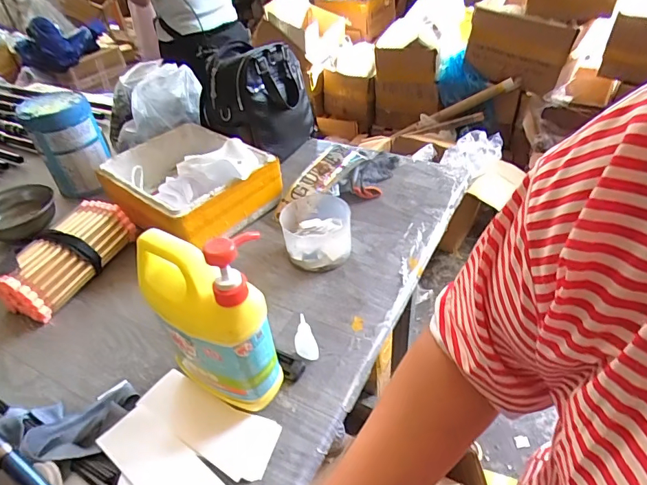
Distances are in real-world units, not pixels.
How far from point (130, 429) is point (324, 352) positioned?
25.2cm

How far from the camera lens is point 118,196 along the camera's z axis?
2.683 ft

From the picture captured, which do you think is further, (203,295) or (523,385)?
(203,295)

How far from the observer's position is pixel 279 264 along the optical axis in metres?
0.75

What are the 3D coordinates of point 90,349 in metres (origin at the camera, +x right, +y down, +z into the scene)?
(-0.337, 0.155, 0.642)

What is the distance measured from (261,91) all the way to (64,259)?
1.630ft

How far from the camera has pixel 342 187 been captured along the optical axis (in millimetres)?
887

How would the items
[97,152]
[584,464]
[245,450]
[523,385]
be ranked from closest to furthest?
[584,464] < [523,385] < [245,450] < [97,152]

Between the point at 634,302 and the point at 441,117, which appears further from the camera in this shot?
the point at 441,117

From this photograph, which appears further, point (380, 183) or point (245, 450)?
point (380, 183)

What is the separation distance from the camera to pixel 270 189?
0.83 m

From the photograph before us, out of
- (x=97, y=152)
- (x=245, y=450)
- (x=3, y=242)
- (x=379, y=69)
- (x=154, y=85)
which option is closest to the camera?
(x=245, y=450)

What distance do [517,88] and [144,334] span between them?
209.7cm

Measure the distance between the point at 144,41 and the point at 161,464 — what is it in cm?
169.4

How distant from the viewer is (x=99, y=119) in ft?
4.31

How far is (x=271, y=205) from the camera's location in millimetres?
847

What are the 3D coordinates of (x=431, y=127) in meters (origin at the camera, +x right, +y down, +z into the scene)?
(0.581, -0.618, 2.348)

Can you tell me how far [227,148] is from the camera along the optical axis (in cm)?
80.2

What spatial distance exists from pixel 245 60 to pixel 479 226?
1471 mm

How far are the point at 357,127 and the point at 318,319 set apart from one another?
237.5 cm

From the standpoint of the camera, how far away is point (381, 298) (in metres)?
0.66

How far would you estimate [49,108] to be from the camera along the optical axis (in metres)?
0.88

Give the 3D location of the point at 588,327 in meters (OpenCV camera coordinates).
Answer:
(0.127, 0.041, 0.209)
